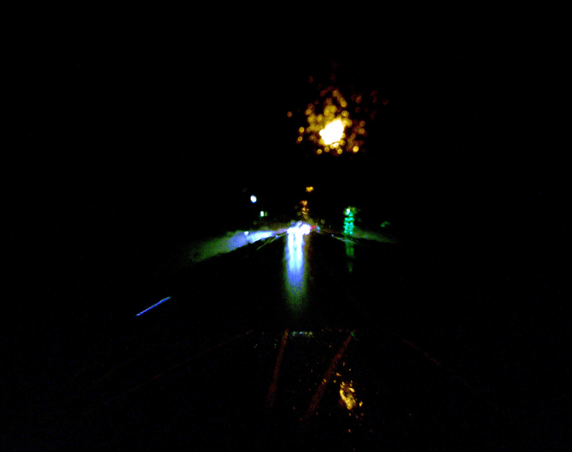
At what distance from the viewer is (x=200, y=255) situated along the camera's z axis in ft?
26.8

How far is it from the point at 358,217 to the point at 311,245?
26.0ft

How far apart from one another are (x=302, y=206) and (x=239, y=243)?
24401 millimetres

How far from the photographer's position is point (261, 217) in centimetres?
2364

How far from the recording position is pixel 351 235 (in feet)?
75.5

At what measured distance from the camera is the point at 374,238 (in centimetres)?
1606

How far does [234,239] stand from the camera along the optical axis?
13.2 m

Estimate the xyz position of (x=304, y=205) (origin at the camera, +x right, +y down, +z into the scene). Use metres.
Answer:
(2.83, -3.74, 32.77)

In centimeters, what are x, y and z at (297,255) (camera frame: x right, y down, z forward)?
(60, 151, 1122)

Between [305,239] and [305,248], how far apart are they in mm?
8536

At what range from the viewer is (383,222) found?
48.1 feet

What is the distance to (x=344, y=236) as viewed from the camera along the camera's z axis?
2251cm

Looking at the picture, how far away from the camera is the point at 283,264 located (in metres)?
8.73

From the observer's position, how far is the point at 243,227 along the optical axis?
1565 cm

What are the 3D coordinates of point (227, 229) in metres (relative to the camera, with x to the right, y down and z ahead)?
(-3.55, 0.09, 11.92)

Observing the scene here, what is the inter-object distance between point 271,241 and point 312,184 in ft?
26.5
